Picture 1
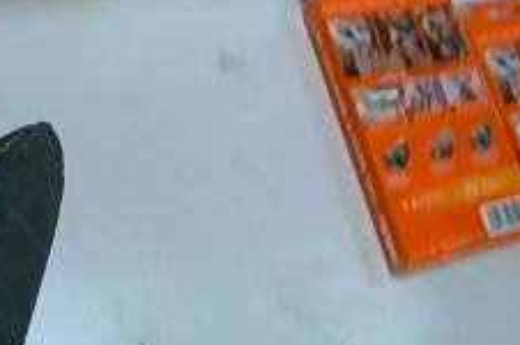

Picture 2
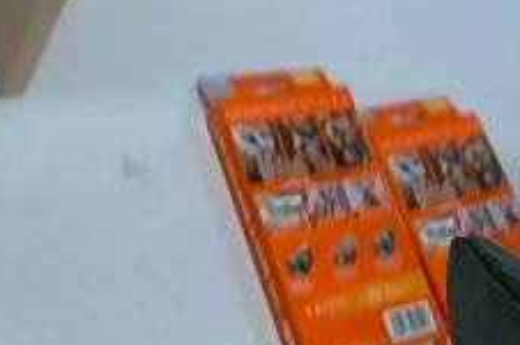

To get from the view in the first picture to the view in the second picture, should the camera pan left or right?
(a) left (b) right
b
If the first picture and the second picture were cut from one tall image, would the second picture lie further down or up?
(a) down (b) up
b
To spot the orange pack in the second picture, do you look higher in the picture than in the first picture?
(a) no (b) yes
a
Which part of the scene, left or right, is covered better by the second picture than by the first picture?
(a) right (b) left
a
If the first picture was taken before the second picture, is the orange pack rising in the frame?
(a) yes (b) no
b
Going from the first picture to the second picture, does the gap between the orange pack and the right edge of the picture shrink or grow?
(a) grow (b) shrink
a
